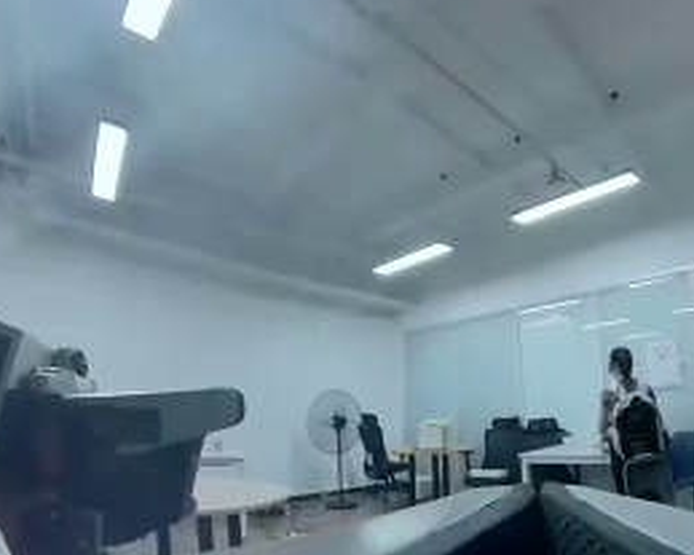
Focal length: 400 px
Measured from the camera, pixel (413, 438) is six hundred twelve centimetres away.
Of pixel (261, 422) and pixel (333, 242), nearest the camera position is pixel (261, 422).
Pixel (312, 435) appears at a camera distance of five hundred sixty-two centimetres.
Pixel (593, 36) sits two hundred fifty-four centimetres from the camera.
